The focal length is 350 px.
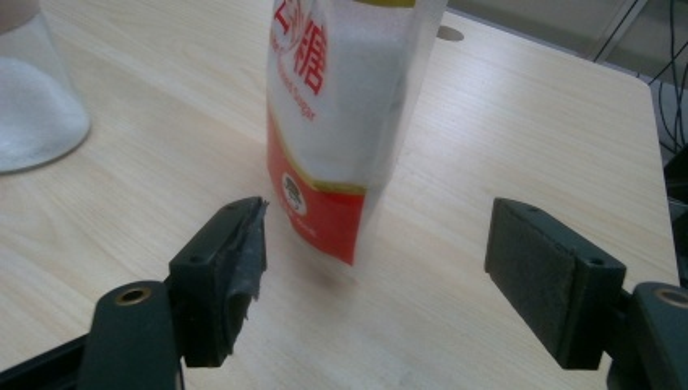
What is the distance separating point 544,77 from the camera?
14.98 inches

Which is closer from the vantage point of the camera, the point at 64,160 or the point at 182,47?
the point at 64,160

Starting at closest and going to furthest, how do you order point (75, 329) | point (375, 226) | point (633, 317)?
point (633, 317) < point (75, 329) < point (375, 226)

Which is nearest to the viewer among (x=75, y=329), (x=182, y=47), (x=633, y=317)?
(x=633, y=317)

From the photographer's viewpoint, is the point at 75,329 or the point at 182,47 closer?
the point at 75,329

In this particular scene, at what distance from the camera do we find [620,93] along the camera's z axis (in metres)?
0.378

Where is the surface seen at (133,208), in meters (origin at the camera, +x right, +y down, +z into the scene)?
(-0.119, 0.008, 0.200)

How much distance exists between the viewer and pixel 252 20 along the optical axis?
388 millimetres

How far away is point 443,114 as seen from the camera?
1.006 ft

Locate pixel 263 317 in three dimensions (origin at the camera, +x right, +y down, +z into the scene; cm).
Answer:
(-3.8, 5.8, 16.7)

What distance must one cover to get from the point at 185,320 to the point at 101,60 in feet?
1.059

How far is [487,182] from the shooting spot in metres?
0.254

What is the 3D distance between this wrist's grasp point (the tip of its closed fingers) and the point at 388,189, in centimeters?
12.6

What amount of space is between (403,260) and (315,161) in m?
0.094

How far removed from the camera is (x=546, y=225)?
81mm

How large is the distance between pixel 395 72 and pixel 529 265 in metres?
0.061

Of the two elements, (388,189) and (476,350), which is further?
(388,189)

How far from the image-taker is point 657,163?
298mm

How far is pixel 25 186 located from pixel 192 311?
0.675ft

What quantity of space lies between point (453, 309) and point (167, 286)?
0.152 m

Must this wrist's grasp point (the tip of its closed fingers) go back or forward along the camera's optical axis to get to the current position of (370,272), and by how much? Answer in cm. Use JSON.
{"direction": "forward", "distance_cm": 8.0}

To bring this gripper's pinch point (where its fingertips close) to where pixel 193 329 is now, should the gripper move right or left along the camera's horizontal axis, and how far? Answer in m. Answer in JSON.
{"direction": "left", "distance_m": 0.038}

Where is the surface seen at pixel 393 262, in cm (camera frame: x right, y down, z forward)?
(2.8, 3.8, 19.8)

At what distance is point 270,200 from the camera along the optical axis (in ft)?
0.712

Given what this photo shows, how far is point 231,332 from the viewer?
72mm

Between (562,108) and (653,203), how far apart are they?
12.2 centimetres

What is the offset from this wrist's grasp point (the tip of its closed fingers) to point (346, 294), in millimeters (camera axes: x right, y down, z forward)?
(-7, 45, 69)
